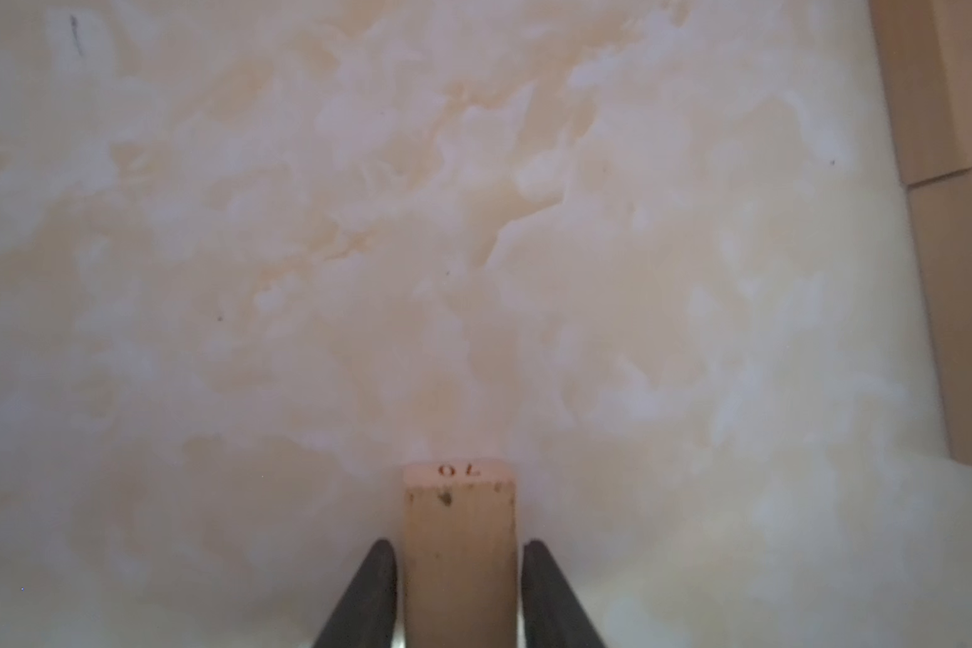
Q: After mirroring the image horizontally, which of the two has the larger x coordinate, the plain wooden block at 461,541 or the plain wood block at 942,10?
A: the plain wooden block
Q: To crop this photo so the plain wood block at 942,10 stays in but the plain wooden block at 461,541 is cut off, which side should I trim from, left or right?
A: left
